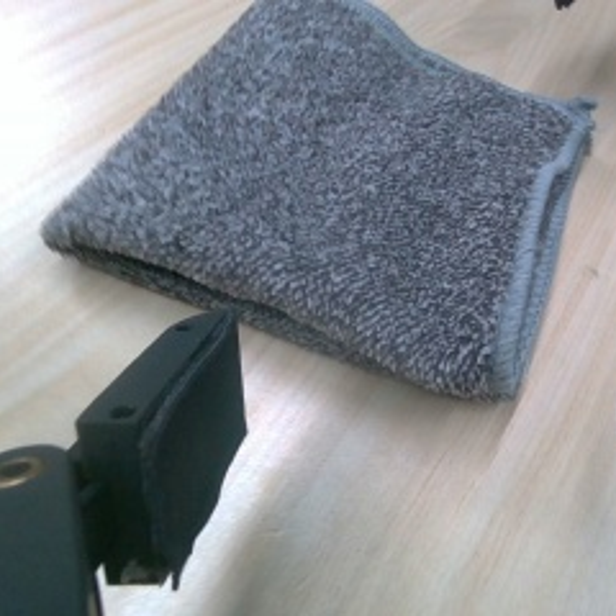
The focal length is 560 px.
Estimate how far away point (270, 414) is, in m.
0.149
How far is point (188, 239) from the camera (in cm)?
14.5
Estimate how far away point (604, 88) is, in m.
0.266
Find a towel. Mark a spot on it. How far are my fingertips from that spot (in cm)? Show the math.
Where the fingertips would meet: at (425, 345), depth ≈ 11.4 cm
Towel: at (347, 180), depth ≈ 16.8 cm
Ahead = object depth − fingertip depth = 16.8 − 11.4 = 5.4 cm
Right of the fingertips ≈ -1.9 cm
Down from the fingertips ≈ -4.6 cm
Straight-line distance = √(ahead² + right² + down²) = √(5.4² + (-1.9)² + (-4.6)²) = 7.3 cm
